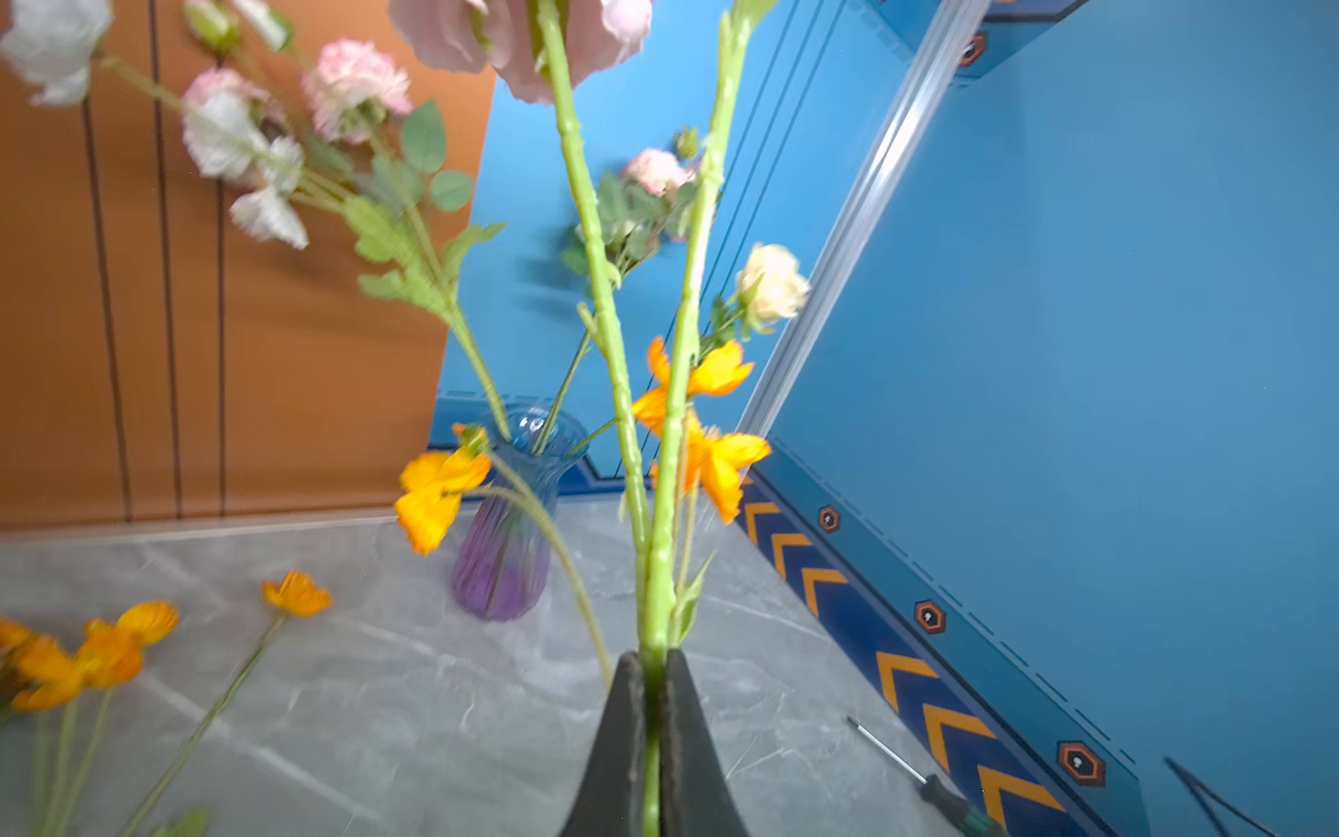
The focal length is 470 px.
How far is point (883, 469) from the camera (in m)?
0.751
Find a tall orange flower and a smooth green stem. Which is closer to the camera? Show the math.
Tall orange flower: at (439, 478), depth ~ 32.4 cm
Smooth green stem: at (281, 617), depth ~ 45.3 cm
Compare the depths: 32.4 < 45.3
Closer to the camera: tall orange flower
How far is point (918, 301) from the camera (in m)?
0.721
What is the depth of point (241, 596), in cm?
45.7
